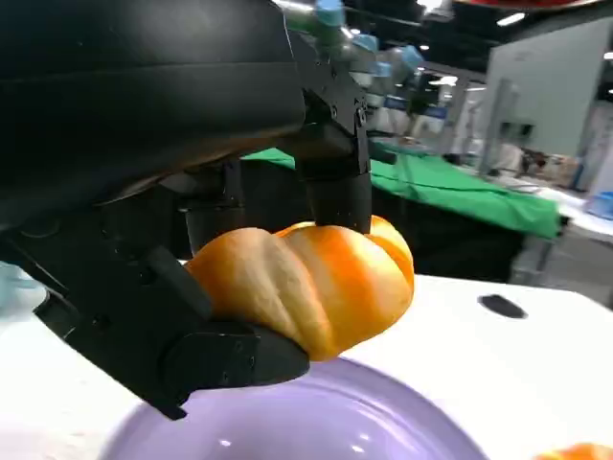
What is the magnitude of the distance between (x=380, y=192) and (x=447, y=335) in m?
0.405

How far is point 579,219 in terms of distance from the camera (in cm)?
86.8

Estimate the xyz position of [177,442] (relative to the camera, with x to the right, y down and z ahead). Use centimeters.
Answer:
(-7.2, 11.4, 20.2)

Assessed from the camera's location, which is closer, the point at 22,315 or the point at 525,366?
the point at 22,315

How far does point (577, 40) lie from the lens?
100.8cm

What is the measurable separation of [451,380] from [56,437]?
0.282 meters

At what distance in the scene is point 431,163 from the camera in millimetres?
1195

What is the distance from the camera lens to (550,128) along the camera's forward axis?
1.095m

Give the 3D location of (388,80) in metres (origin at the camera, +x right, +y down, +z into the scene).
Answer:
(0.254, -0.504, 1.245)

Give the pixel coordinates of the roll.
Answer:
(312, 287)

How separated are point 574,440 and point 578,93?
1033 millimetres

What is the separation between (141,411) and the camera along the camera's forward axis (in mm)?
201

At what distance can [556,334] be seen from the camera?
0.441m

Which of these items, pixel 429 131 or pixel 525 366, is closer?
pixel 525 366

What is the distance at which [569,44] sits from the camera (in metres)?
1.034

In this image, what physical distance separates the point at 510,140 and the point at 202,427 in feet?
4.502

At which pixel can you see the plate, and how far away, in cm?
(316,427), 23.4 cm

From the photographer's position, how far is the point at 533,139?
116.5 centimetres

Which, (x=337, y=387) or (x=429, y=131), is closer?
(x=337, y=387)
